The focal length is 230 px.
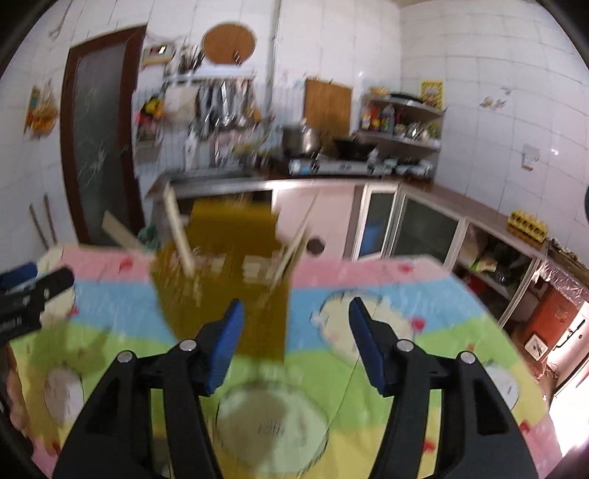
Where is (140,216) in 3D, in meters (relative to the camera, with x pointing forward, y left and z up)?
(1.361, 1.119, 0.182)

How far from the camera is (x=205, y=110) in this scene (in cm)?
119.5

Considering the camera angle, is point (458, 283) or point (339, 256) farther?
point (339, 256)

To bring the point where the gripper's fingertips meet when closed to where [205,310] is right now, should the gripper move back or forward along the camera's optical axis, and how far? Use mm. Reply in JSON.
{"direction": "forward", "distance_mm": 90}

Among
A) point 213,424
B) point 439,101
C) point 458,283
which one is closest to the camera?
point 213,424

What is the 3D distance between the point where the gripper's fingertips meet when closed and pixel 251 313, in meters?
0.102

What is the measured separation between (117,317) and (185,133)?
136.9 cm

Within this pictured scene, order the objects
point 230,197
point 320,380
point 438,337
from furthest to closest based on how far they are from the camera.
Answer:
point 230,197 → point 438,337 → point 320,380

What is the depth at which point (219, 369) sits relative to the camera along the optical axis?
0.241 feet

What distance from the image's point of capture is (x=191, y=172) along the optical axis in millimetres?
1249

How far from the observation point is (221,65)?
3.614ft

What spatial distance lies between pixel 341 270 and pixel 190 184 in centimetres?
87.7

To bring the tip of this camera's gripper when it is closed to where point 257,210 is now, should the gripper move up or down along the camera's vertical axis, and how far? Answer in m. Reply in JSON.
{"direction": "up", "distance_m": 0.072}

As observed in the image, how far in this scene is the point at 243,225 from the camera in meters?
0.255

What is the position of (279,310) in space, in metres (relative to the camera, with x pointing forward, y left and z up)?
(0.211, 0.015, -0.066)

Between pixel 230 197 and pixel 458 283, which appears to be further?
pixel 230 197

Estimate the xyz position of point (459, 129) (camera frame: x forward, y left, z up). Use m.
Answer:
(1.330, -1.358, 0.930)

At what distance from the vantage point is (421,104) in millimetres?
1400

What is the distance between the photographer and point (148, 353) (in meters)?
0.227

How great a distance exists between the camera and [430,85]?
1.426 metres

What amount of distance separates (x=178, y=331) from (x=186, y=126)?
1.436 meters

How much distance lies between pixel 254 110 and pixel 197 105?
0.381m

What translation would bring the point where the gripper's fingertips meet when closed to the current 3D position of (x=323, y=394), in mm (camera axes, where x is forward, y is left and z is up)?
(83, -31, -135)

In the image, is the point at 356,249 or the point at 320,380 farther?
the point at 356,249

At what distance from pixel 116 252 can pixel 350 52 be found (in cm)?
210.7

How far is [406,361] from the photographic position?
0.065 meters

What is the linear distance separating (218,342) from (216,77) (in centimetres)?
156.3
